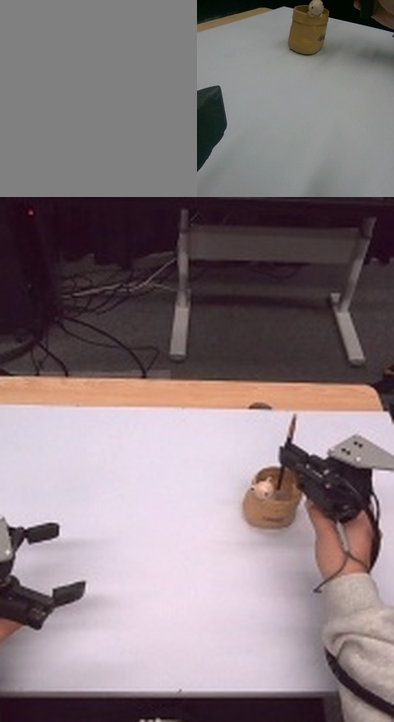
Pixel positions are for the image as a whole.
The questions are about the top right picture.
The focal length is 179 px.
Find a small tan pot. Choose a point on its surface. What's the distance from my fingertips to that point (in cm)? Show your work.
Where the fingertips would meet: at (316, 101), depth ≈ 11.2 cm
Small tan pot: at (307, 30), depth ≈ 33.8 cm
Forward = object depth − fingertip depth = 33.8 − 11.2 = 22.6 cm
Right of the fingertips ≈ 0.3 cm
Down from the fingertips ≈ -13.1 cm
Straight-line distance = √(forward² + right² + down²) = √(22.6² + 0.3² + (-13.1)²) = 26.1 cm
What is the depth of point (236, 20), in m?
0.545
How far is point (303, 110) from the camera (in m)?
0.242
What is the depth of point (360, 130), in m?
0.223
